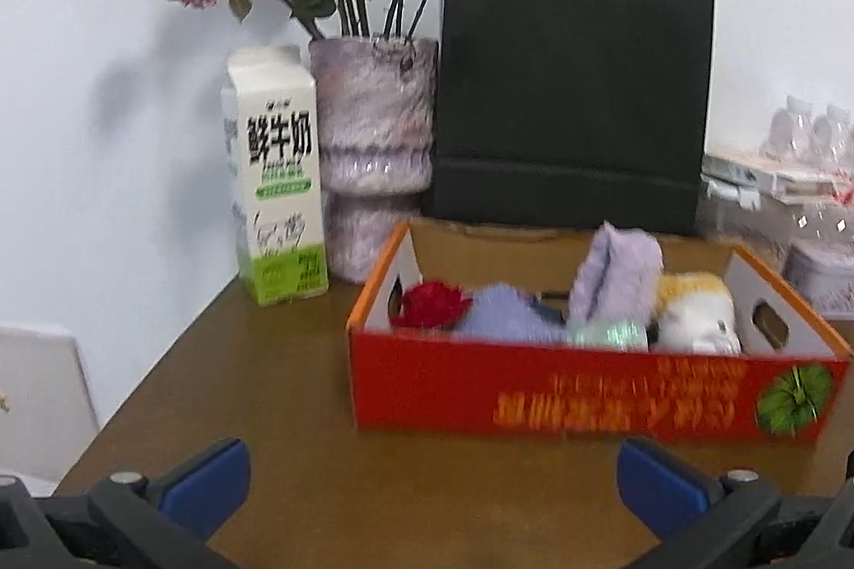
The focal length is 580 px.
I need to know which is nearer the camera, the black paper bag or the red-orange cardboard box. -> the red-orange cardboard box
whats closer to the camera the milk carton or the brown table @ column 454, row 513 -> the brown table
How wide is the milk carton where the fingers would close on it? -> 3 inches
